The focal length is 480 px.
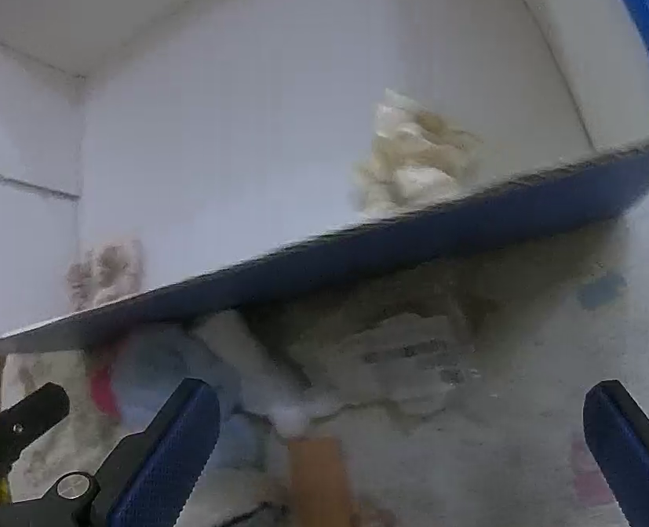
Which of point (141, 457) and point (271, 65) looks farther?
point (271, 65)

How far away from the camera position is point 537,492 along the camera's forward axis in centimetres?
15.2

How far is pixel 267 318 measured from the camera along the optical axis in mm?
228

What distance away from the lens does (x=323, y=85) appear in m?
0.235

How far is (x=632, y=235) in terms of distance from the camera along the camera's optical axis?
0.159 m

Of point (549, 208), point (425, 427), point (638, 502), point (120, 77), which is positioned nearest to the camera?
point (638, 502)

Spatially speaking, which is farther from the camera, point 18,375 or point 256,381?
point 18,375

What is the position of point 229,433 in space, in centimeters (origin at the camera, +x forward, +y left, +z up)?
(19.4, 4.2, -7.2)

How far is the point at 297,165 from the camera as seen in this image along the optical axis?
0.236 metres

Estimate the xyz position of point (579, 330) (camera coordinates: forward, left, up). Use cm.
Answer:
(16.2, -9.5, -2.6)

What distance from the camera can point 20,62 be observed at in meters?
0.293

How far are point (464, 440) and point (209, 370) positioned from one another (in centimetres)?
11.1

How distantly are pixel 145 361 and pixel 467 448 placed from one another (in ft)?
0.450

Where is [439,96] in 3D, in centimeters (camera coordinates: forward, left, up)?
(20.5, -5.0, 7.6)

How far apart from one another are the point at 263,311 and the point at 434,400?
94mm

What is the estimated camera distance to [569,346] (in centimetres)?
16.2

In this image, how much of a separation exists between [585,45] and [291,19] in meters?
0.178

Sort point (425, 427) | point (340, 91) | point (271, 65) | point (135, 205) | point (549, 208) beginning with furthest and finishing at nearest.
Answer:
point (135, 205) > point (271, 65) > point (340, 91) > point (425, 427) > point (549, 208)

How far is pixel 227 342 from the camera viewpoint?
203mm

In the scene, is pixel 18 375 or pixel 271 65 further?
pixel 18 375

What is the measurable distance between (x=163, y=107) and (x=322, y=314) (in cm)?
18.1

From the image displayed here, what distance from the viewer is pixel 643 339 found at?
14.8cm

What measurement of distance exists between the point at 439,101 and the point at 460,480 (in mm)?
162
